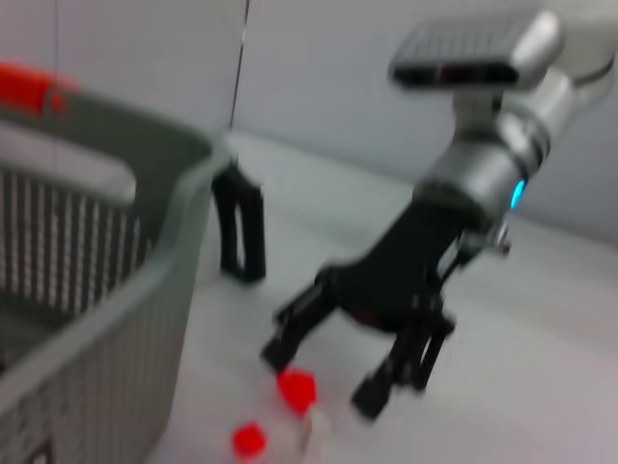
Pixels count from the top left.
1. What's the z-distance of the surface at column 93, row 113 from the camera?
13.4 inches
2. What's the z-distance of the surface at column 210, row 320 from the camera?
19.2 inches
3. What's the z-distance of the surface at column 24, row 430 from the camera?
7.9 inches
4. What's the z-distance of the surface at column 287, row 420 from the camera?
16.0 inches
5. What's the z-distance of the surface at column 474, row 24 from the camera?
13.5 inches
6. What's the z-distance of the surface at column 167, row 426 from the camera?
15.0 inches
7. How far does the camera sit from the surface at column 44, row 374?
7.4 inches
